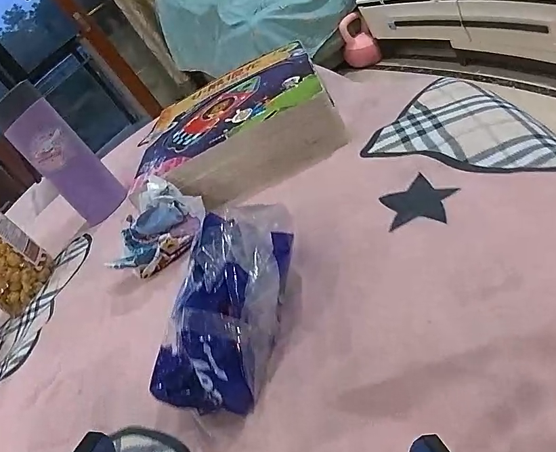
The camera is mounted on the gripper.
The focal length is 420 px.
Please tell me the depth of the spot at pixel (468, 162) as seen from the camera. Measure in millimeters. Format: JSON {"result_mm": 222}
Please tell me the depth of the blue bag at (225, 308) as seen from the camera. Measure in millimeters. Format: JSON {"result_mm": 172}
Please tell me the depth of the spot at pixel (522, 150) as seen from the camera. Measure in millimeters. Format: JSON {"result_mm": 208}
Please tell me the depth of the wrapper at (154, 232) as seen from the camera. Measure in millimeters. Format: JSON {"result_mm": 289}
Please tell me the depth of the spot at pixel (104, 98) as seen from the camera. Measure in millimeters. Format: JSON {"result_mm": 3647}
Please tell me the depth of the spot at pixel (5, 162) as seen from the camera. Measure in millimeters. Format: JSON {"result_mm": 3253}
